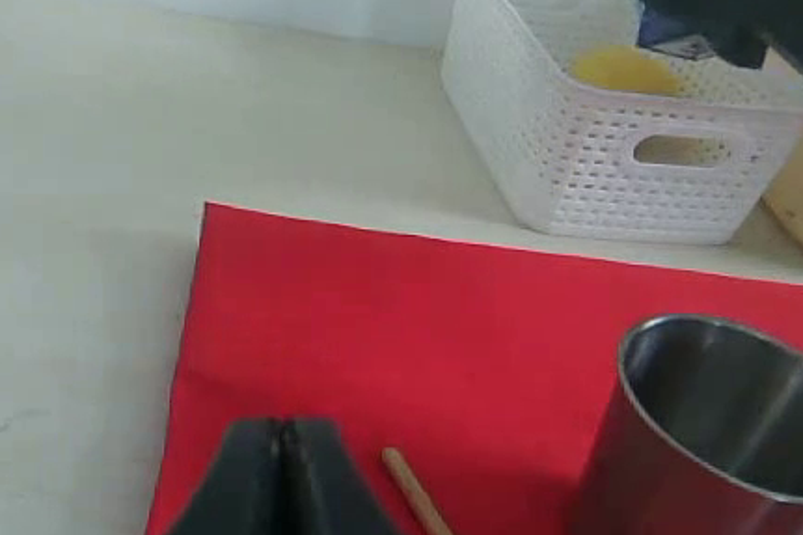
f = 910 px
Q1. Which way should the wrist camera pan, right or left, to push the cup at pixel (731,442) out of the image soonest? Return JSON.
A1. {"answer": "left"}

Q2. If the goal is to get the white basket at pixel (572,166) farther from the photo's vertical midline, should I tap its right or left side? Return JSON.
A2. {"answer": "left"}

